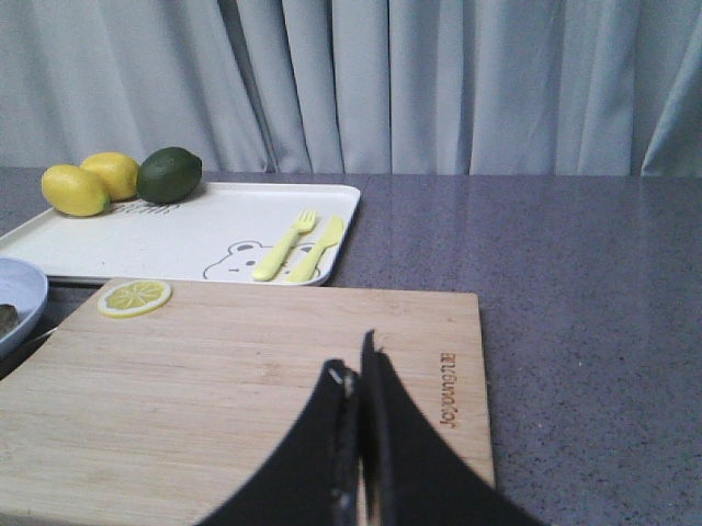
Relative to the camera, the surface at x=192, y=301 sits at a depth of 453 millimeters.
The range from the camera to the surface at x=474, y=343 is 385 millimeters.
Along the camera's viewing axis, the surface at x=513, y=99 is 711 millimeters out.
The depth of the surface at x=698, y=207 is 630 millimeters.
